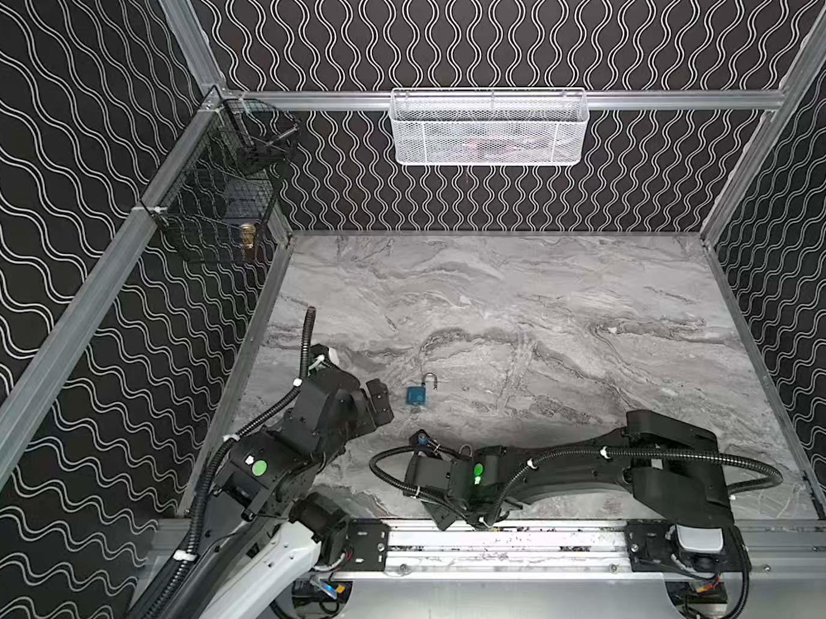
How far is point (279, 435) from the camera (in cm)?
53.2
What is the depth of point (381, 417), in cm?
66.4
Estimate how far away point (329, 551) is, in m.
0.66
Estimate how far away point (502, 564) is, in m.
0.74
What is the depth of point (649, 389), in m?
0.95
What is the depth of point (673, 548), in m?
0.74
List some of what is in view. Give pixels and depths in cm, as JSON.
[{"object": "blue padlock", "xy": [419, 395], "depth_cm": 92.3}, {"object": "brass padlock in basket", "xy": [246, 228], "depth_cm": 82.3}, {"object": "aluminium base rail", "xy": [484, 549], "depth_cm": 76.6}]
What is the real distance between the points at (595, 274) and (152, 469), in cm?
99.5
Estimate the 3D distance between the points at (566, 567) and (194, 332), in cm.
80.6
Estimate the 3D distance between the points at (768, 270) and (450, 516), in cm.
87.0
